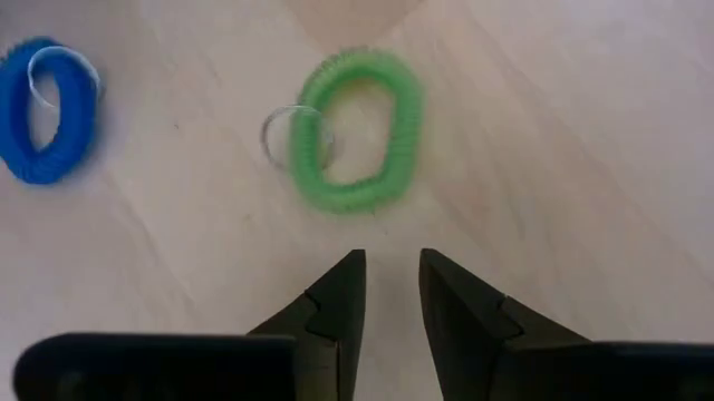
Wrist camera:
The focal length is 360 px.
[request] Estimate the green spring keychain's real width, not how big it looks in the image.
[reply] approximately 1.8 in
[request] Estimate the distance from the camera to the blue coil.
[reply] approximately 5.6 in
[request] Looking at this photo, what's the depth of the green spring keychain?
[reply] approximately 4.9 in
